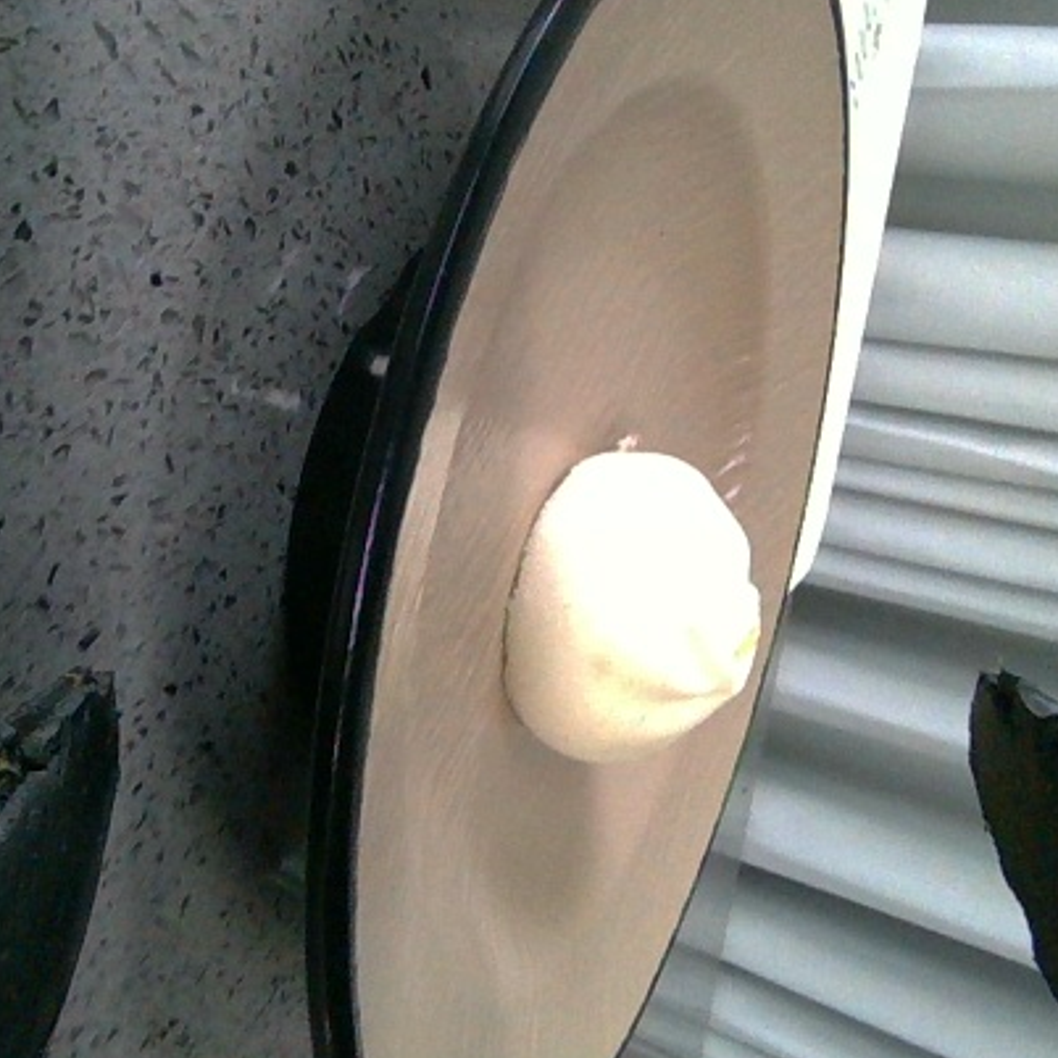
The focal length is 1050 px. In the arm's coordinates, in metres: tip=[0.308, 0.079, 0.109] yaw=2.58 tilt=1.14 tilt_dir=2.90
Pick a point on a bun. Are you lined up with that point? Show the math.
Bun: pixel (638, 593)
Going straight down, the gripper lands at: (65, 598)
Error right in the image ~ 0.074 m
Error up in the image ~ -0.015 m
Image right, in the arm's axes = (cos(yaw), sin(yaw)) = (cos(2.58), sin(2.58)) = (-0.846, 0.533)
Image up, in the arm's axes = (-sin(yaw), cos(yaw)) = (-0.533, -0.846)
Move = error right * image right + error up * image up = 0.074 * (-0.846, 0.533) + (-0.015) * (-0.533, -0.846) = (-0.055, 0.052) m
Goal = tip + move = (0.308, 0.079) + (-0.055, 0.052) = (0.253, 0.131) m
Length of the move = sqrt((-0.055)**2 + 0.052**2) = 0.076 m
Lined up (within 0.02 m)? 0.076 >= 0.02, so no
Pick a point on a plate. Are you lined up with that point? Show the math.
Plate: pixel (648, 217)
Going straight down, the gripper lands at: (65, 598)
Error right in the image ~ 0.116 m
Error up in the image ~ 0.046 m
Image right, in the arm's axes = (cos(yaw), sin(yaw)) = (cos(2.58), sin(2.58)) = (-0.846, 0.533)
Image up, in the arm's axes = (-sin(yaw), cos(yaw)) = (-0.533, -0.846)
Move = error right * image right + error up * image up = 0.116 * (-0.846, 0.533) + 0.046 * (-0.533, -0.846) = (-0.123, 0.023) m
Goal = tip + move = (0.308, 0.079) + (-0.123, 0.023) = (0.185, 0.102) m
Length of the move = sqrt((-0.123)**2 + 0.023**2) = 0.125 m
Lined up (within 0.02 m)? 0.125 >= 0.02, so no
